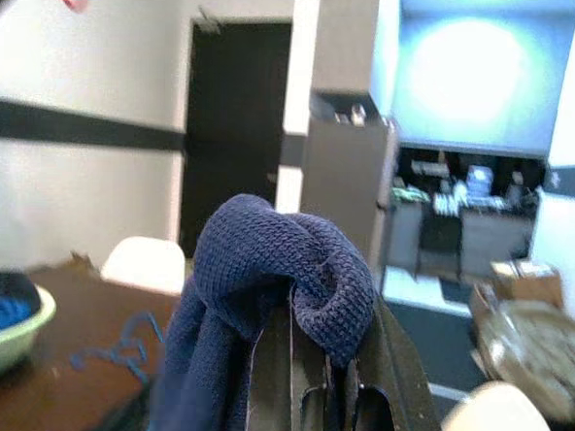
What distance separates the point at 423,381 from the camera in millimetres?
70

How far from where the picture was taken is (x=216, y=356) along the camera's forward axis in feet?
0.301

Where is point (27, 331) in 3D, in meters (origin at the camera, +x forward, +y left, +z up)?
(0.671, 0.442, -0.198)

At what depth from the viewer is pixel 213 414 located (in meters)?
0.092

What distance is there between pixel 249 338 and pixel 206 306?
0.045 ft

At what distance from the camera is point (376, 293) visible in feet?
0.287

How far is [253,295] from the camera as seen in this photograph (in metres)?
0.090

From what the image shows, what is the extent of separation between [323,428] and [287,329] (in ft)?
0.061

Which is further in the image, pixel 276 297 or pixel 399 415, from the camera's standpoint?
pixel 276 297

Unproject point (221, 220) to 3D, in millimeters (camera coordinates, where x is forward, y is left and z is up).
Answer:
(92, 15, -1)

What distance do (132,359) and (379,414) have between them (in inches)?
31.82

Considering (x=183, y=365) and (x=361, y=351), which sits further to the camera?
(x=183, y=365)

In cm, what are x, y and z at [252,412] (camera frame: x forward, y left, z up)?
(6.4, 0.6, -3.2)

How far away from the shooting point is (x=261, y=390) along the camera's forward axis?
0.067 m

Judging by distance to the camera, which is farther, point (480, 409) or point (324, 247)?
point (480, 409)

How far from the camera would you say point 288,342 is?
0.075 m

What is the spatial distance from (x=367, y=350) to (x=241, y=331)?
0.101ft

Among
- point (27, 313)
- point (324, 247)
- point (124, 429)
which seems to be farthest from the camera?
point (27, 313)

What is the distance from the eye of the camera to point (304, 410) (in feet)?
0.213

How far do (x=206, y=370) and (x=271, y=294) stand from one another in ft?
0.079

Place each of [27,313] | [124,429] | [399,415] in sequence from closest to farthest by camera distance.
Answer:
[399,415], [124,429], [27,313]

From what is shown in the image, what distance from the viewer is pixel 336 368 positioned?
2.89 inches
